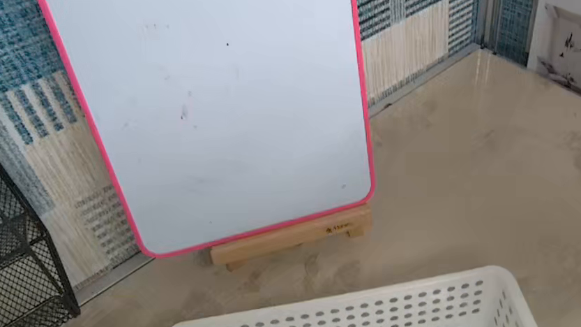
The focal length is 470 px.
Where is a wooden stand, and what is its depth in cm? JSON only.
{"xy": [351, 221], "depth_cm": 55.0}
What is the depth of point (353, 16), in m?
0.462
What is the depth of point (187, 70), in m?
0.435
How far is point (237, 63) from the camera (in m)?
0.445
